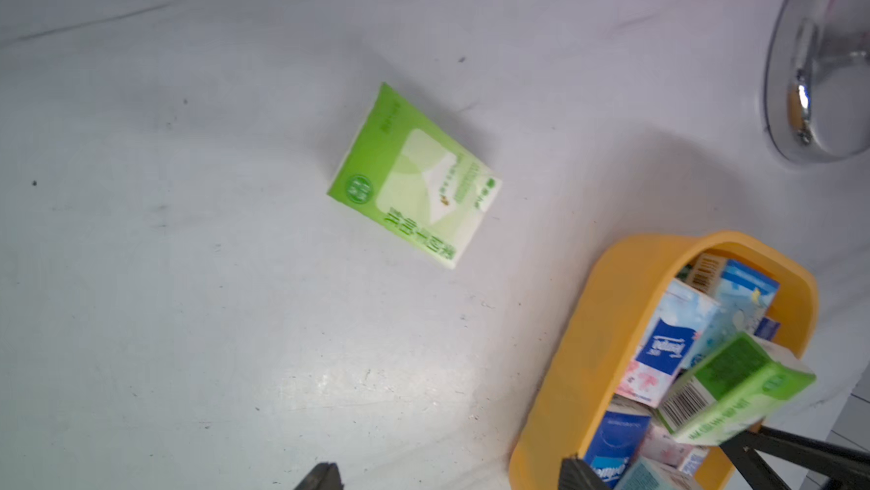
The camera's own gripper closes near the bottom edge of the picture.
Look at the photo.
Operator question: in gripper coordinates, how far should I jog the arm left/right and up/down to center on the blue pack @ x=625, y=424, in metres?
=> Right: 0.120 m, then down: 0.080 m
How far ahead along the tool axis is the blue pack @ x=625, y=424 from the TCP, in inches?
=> ~3.5 in
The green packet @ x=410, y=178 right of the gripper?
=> Nope
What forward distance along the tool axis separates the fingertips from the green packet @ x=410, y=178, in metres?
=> ~0.094 m
